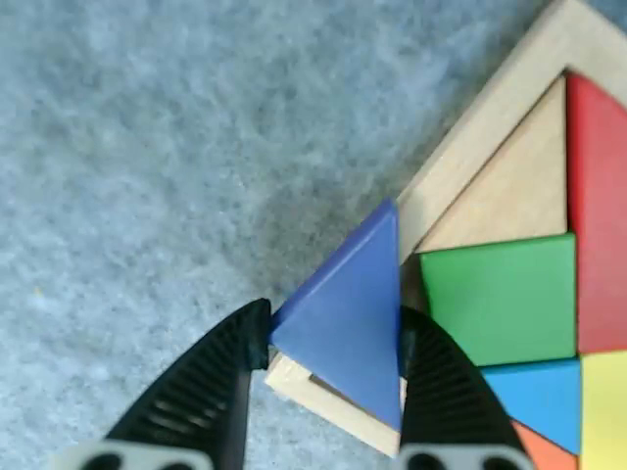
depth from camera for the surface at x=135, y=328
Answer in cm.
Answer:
Approximately 13.2 cm.
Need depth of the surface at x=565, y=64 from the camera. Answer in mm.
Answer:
Approximately 90 mm.
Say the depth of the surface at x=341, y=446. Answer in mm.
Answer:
Approximately 144 mm.
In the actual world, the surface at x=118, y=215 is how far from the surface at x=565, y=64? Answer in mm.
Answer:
Approximately 112 mm.
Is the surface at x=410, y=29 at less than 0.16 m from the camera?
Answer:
Yes.
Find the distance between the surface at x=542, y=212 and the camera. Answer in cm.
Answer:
Approximately 10.1 cm.
